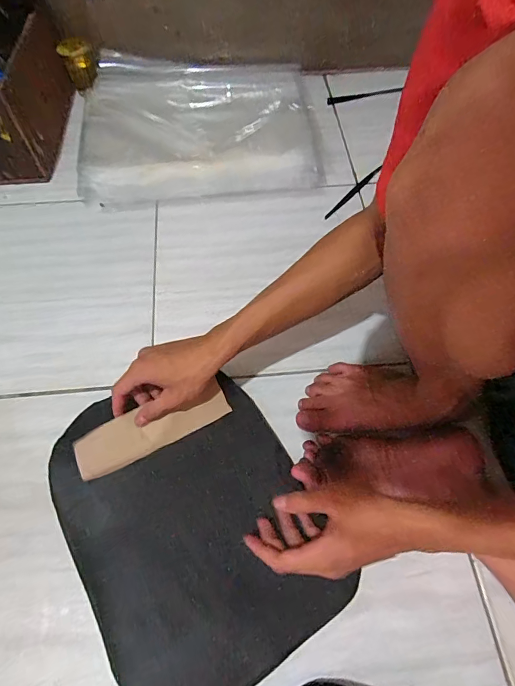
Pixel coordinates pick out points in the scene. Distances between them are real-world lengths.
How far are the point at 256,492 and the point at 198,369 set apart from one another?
16.2cm

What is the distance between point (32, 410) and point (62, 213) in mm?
378

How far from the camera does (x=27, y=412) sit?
1.875 ft

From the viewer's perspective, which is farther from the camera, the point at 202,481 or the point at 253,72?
the point at 253,72

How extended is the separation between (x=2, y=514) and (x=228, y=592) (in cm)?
30.0

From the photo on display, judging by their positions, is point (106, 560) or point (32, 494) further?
point (32, 494)

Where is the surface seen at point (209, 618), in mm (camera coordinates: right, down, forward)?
(-50, 289, 424)

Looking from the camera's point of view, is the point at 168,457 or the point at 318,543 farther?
the point at 168,457

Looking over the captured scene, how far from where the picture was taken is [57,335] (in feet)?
2.085

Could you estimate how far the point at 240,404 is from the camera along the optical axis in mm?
537

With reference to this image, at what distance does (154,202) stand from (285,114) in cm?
30.9

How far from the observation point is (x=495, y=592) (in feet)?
1.581

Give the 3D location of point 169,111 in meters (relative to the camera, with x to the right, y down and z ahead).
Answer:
(-0.184, -0.483, 0.846)

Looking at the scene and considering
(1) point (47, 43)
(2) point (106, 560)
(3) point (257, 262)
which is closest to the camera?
(2) point (106, 560)

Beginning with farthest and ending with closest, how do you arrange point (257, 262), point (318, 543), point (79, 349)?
point (257, 262), point (79, 349), point (318, 543)

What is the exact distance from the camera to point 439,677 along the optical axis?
1.446 feet

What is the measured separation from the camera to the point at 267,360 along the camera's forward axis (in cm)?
61.6

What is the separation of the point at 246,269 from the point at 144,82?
0.504 metres

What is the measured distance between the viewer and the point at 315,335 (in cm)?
63.2

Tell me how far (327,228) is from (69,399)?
51.9 centimetres

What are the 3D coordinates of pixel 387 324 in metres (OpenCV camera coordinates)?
(0.205, -0.030, 0.641)

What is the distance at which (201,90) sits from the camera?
33.83 inches

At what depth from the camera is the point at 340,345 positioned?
2.062ft
